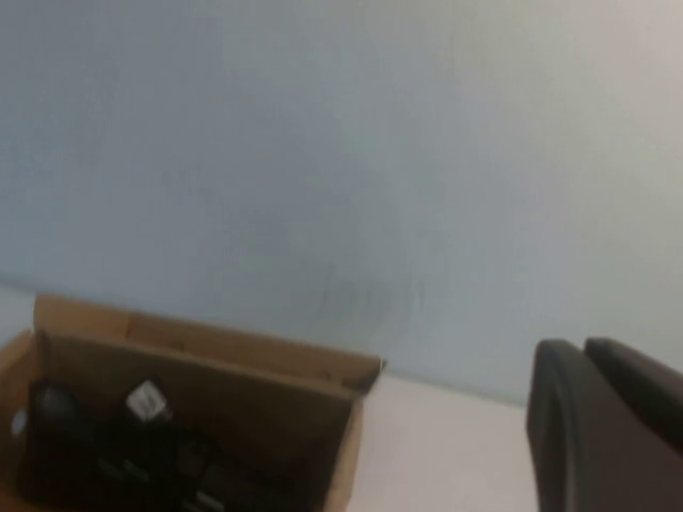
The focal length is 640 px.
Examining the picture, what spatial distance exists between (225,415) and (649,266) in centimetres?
49.3

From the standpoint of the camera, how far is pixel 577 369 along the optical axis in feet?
0.334

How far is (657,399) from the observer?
9.2cm

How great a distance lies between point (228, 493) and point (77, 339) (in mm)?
211

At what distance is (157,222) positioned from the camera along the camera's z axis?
84.9 centimetres

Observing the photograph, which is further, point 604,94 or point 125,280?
point 125,280

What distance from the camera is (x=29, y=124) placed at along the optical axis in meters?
0.822

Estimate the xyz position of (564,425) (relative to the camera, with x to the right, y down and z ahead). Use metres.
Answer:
(0.031, 0.022, 0.087)

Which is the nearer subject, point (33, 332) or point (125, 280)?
point (33, 332)

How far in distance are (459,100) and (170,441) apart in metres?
0.451

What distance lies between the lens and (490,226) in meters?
0.751

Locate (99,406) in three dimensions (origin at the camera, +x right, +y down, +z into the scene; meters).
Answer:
(-0.229, 0.142, 0.637)

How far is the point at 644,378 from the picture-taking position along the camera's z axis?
99 mm

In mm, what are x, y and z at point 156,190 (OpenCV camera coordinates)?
(-226, -94, 827)

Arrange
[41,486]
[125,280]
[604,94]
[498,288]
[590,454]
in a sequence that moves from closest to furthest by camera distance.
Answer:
[590,454] → [41,486] → [604,94] → [498,288] → [125,280]

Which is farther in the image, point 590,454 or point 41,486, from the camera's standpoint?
point 41,486

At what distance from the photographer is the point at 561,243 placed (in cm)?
74.1

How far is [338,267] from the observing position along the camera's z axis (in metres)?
0.822

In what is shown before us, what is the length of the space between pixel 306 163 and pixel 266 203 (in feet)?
0.254

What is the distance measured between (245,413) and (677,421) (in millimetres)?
552

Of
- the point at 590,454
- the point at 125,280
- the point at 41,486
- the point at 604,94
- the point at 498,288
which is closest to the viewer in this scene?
the point at 590,454

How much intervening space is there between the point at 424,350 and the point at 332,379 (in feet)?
0.427

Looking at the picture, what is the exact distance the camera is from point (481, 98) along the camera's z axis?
0.689m
